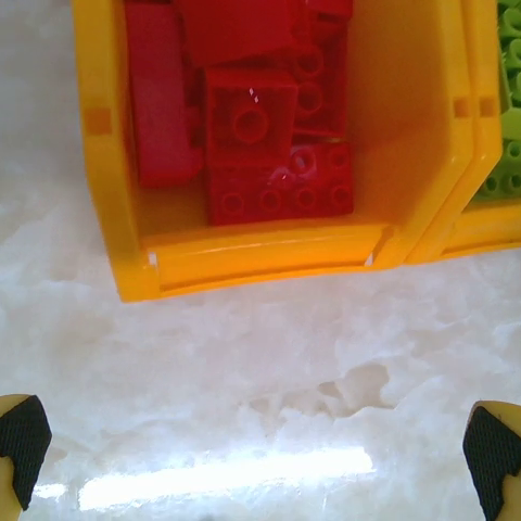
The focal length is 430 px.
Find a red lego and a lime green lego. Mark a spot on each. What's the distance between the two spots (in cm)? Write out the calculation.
Red lego: pixel (313, 185), depth ~ 18.8 cm
Lime green lego: pixel (520, 176), depth ~ 22.0 cm
Difference across the image ~ 11.3 cm
Depth difference = 22.0 - 18.8 = 3.2 cm
Distance = sqrt(difference across the image**2 + depth difference**2) = sqrt(11.3**2 + 3.2**2) = 11.7 cm
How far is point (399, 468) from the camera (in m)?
0.232
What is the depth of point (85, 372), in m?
0.189
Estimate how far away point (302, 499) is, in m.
0.218
